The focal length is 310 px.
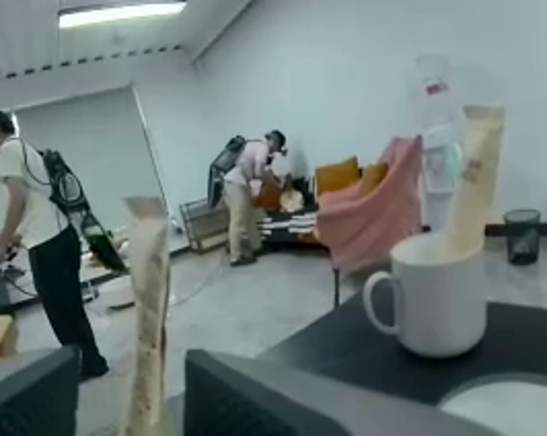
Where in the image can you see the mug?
(430, 295)

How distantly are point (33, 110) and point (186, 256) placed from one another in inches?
116.25

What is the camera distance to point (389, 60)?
2.678 m

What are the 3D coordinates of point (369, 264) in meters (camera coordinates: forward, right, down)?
(2.665, 0.771, 0.364)

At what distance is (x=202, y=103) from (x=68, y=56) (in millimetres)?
2158

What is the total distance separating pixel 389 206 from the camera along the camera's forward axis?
74.84 inches

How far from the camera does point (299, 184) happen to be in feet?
12.443

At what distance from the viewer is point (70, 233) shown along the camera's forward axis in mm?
1328

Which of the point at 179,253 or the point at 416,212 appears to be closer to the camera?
the point at 416,212

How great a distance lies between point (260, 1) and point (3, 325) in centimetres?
410.5

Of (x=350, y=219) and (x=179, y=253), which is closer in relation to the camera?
(x=350, y=219)

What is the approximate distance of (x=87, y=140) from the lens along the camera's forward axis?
353.8cm

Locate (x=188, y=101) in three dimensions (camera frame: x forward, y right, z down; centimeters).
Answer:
(447.2, -120.5, -179.3)

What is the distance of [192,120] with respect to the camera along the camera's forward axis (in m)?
4.521

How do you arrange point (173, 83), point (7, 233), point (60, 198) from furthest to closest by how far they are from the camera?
point (173, 83)
point (60, 198)
point (7, 233)

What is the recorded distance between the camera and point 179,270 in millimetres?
3581

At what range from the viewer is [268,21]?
337.3 cm

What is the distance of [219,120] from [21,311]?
3867 mm
